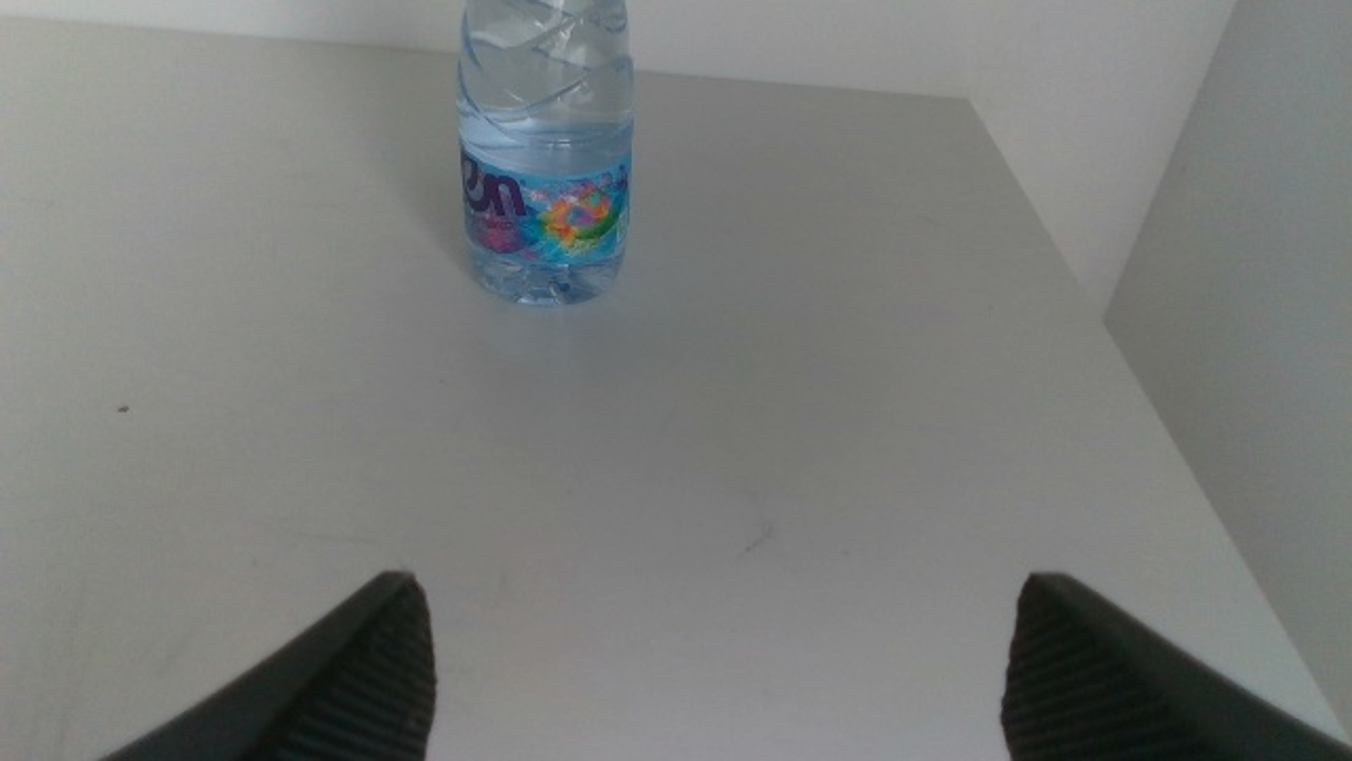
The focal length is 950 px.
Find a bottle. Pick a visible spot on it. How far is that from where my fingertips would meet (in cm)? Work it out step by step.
Where the fingertips would meet: at (721, 642), depth ≈ 11.9 cm
Bottle: at (546, 64), depth ≈ 32.4 cm
Forward = object depth - fingertip depth = 32.4 - 11.9 = 20.5 cm
Right of the fingertips ≈ -4.7 cm
Down from the fingertips ≈ -14.1 cm
Distance = sqrt(forward^2 + right^2 + down^2) = sqrt(20.5^2 + (-4.7)^2 + (-14.1)^2) = 25.3 cm
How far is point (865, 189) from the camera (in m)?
0.497
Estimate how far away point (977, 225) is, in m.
0.477
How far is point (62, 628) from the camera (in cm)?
24.5
